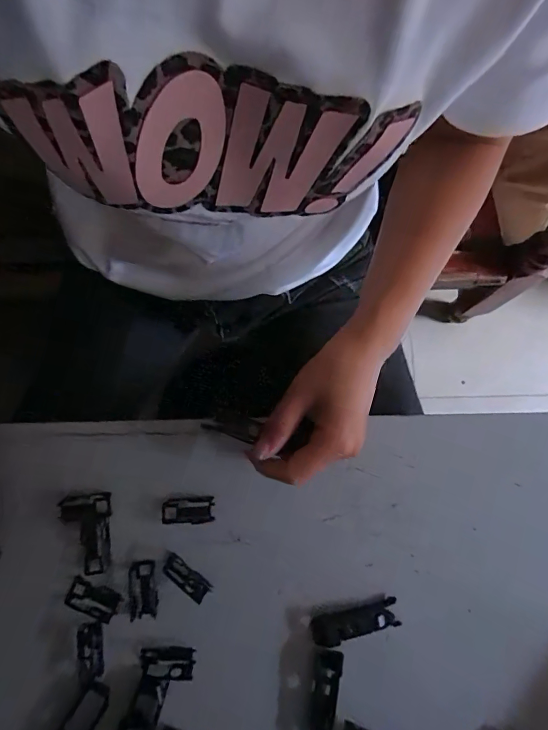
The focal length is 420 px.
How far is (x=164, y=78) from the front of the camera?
0.179 metres

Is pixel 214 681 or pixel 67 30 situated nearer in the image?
pixel 67 30

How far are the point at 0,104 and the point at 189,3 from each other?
0.093 meters

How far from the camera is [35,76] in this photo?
16.9 cm

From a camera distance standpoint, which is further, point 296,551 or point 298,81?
point 296,551

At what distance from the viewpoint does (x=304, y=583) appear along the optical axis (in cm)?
32.9

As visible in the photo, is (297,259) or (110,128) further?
(297,259)

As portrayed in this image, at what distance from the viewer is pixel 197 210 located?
9.46 inches

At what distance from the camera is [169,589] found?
1.061 ft

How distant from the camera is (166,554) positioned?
0.330 meters

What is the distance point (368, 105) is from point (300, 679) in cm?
37.1

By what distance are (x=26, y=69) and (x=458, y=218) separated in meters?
0.280

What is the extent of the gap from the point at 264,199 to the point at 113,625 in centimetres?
32.1

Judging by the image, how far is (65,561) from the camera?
12.65 inches

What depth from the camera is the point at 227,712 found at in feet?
1.011

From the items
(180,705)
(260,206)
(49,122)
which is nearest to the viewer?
(49,122)

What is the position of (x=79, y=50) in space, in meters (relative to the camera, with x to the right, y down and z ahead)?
(-0.075, -0.121, 0.162)

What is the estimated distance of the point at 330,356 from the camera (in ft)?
0.982

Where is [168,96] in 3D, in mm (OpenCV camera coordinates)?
(-46, -119, 186)

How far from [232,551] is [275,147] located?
288 millimetres

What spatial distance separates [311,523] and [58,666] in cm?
21.4

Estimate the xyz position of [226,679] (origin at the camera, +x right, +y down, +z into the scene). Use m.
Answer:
(-0.036, 0.233, 0.312)

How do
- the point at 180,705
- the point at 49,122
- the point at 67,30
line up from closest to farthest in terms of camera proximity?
the point at 67,30 < the point at 49,122 < the point at 180,705
